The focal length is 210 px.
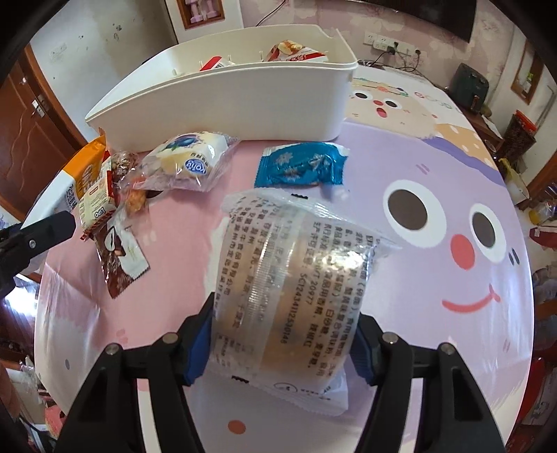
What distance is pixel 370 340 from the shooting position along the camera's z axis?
0.071m

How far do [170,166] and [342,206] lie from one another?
0.143 metres

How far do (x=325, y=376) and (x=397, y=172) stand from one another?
7.16 inches

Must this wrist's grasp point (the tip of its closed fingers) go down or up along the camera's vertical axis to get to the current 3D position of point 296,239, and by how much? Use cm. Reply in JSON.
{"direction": "up", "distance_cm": 3.7}

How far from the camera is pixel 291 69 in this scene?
116 mm

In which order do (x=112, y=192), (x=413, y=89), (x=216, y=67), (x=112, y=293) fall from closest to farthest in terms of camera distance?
(x=112, y=293), (x=112, y=192), (x=216, y=67), (x=413, y=89)

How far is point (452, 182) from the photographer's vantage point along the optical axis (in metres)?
0.166

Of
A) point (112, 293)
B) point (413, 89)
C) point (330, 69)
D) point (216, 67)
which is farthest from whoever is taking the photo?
point (413, 89)

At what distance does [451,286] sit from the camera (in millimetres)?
127

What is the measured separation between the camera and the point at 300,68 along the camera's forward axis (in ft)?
0.376

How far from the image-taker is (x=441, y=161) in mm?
178

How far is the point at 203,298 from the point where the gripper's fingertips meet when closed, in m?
0.056

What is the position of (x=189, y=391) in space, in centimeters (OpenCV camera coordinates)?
(-6.3, 10.6, 11.2)

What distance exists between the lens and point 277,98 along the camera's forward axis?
14.4 centimetres

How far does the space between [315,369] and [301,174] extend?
0.135 metres

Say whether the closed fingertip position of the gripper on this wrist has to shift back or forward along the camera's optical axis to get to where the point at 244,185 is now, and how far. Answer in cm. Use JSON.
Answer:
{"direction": "forward", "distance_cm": 4.7}

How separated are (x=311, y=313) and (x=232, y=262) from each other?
3.9 cm

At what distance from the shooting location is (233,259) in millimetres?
90

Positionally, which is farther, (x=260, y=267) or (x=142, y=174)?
(x=142, y=174)

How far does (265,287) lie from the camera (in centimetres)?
8.3

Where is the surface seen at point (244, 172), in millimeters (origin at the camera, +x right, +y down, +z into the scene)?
(-31, -61, 183)

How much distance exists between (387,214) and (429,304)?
79mm

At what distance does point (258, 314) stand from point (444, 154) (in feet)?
0.869

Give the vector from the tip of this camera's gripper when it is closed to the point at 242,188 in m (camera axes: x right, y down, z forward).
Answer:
(-0.032, -0.080, 0.046)

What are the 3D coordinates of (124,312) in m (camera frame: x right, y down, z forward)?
(-0.131, 0.061, 0.138)

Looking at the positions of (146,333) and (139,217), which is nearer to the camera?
(146,333)

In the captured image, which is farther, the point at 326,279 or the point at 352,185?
the point at 352,185
